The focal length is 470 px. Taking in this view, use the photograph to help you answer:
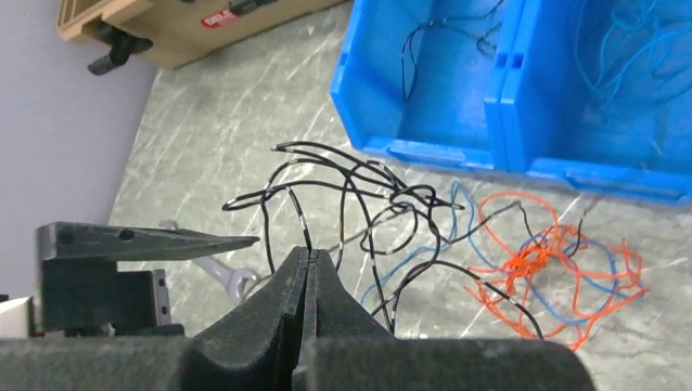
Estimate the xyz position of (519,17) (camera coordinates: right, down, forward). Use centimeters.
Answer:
(12.1, -12.5, 33.3)

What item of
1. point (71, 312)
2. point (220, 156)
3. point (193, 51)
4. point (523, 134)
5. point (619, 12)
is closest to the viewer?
point (71, 312)

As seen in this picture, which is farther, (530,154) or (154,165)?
(154,165)

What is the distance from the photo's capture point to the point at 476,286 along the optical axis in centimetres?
42.3

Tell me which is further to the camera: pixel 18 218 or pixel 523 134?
pixel 18 218

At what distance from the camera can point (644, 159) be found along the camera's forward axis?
0.37 meters

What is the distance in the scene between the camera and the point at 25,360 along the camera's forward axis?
0.03 m

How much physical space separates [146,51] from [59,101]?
176mm

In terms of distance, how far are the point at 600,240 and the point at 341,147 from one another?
0.28 meters

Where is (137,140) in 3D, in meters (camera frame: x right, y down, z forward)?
(-0.354, -0.093, 0.779)

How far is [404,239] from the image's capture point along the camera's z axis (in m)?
0.47

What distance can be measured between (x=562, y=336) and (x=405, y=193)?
0.624 ft

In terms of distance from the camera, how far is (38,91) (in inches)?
27.21

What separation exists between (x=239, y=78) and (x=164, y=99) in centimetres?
17.4

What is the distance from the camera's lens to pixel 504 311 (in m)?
0.41

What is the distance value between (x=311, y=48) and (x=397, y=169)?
21.5cm

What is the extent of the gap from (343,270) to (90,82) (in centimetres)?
54.8

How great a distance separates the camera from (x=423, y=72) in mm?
493

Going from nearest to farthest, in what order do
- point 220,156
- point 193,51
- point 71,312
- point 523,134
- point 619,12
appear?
point 71,312
point 523,134
point 619,12
point 220,156
point 193,51

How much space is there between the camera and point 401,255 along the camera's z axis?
0.47 metres

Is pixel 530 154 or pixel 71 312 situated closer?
pixel 71 312

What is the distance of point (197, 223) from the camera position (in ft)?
2.13

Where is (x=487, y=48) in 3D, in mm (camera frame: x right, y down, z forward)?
(136, -142, 459)
